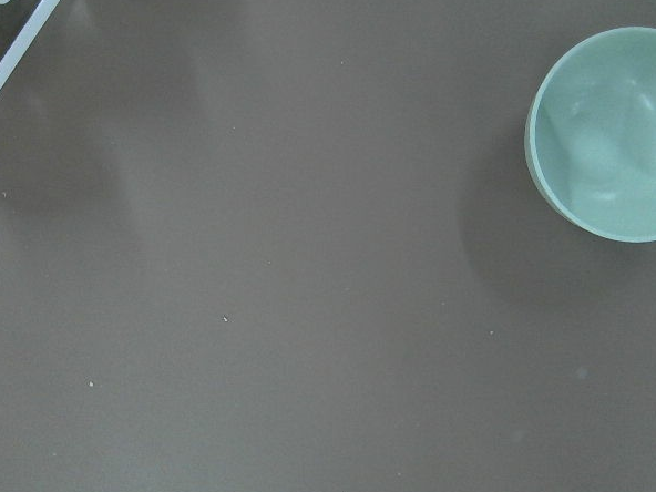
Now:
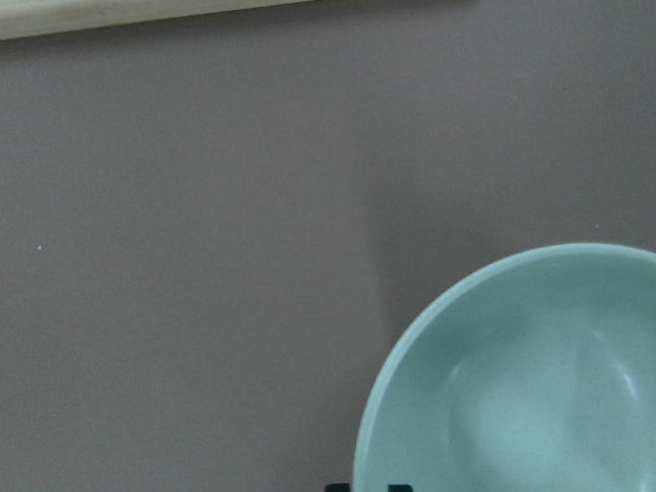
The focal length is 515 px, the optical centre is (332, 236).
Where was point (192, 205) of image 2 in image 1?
[420, 37]
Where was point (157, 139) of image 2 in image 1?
[400, 2]
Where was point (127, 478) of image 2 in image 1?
[393, 176]
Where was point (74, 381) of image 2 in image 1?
[364, 128]
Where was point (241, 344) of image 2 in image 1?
[447, 108]
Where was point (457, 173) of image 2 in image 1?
[560, 16]
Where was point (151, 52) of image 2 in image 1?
out of view
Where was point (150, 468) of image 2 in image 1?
[404, 171]
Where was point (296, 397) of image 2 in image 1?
[477, 135]
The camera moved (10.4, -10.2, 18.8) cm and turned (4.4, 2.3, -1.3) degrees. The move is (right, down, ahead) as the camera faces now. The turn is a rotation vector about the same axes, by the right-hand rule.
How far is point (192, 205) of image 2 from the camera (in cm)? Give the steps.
In image 1: (420, 37)
Lens distortion: small
With the camera's turn undone = (420, 37) rotated by (-4.4, -2.3, 1.3) degrees = (401, 84)
Parallax in x = 401 - 192 = 209 px
Pixels from centre = 401 - 332 = 69 px
Depth = (focal length × move right - pixels from centre × move ahead) / parallax = (515 × 10.4 - 69 × 18.8) / 209 = (5356 - 1297.2) / 209 = 4058.8 / 209 = 19.4 cm
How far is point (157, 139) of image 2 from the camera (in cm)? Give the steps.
In image 1: (400, 2)
Lens distortion: small
With the camera's turn undone = (400, 2) rotated by (-4.4, -2.3, 1.3) degrees = (382, 50)
Parallax in x = 382 - 157 = 225 px
Pixels from centre = 382 - 332 = 50 px
Depth = (focal length × move right - pixels from centre × move ahead) / parallax = (515 × 10.4 - 50 × 18.8) / 225 = (5356 - 940) / 225 = 4416 / 225 = 19.6 cm
